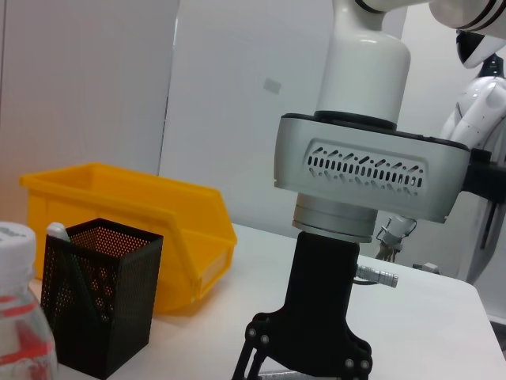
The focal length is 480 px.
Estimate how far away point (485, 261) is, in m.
2.06
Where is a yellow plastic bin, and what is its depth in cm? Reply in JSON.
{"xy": [185, 213], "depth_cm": 61.4}
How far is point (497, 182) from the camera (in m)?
1.90
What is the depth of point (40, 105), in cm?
60.3
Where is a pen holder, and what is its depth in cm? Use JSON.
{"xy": [100, 276], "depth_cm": 38.3}
